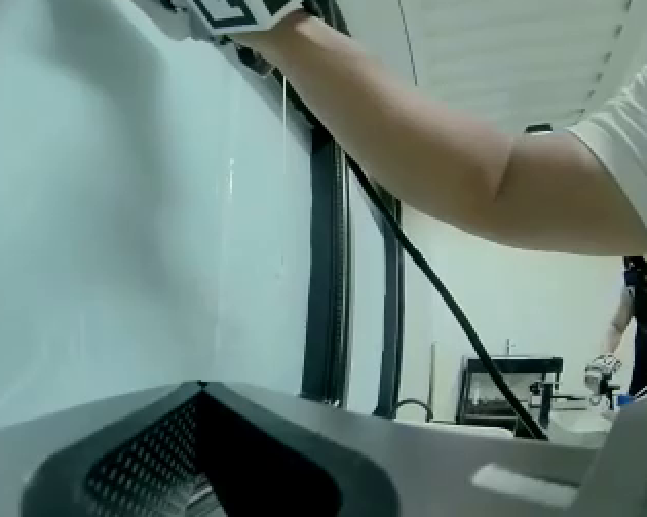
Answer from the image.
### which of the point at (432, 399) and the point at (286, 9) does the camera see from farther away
The point at (432, 399).

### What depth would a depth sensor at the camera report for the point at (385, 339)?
It's roughly 8.2 feet from the lens.

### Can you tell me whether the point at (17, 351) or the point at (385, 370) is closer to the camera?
It looks like the point at (17, 351) is nearer.

